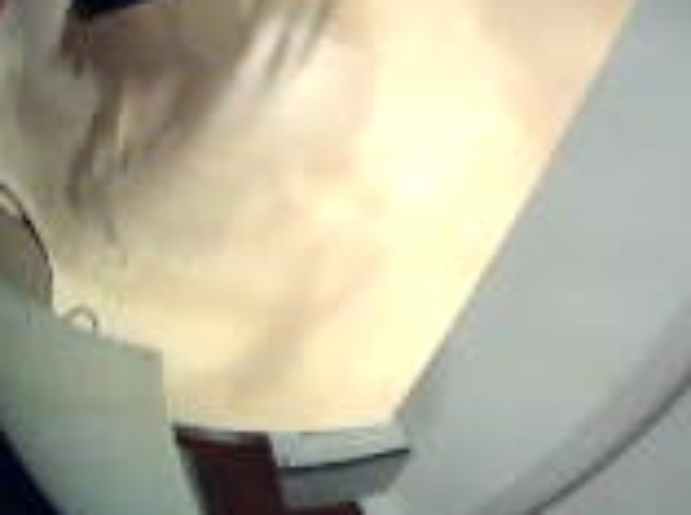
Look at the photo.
Prompt: Depth of the surface at [459, 107] from the viewer?
Response: About 15 centimetres from the camera.

Prompt: Estimate how far from the lens the surface at [591, 147] is.
Response: The camera is 50 centimetres from the surface at [591, 147].

Prompt: Which is at a greater distance from the camera, the surface at [530, 11] or the surface at [684, 398]?
Response: The surface at [684, 398] is further.

Prompt: From the camera, how far is the surface at [495, 37]?
Response: It's roughly 12 centimetres from the lens.

Prompt: Report the depth value at the surface at [578, 354].
Response: The camera is 58 centimetres from the surface at [578, 354].

Prompt: Find the depth of the surface at [341, 182].
Response: The depth is 16 centimetres.

Prompt: How far apart are the surface at [530, 11] and the surface at [341, 182] in real space, point to point?
Response: Best guess: 13 centimetres.

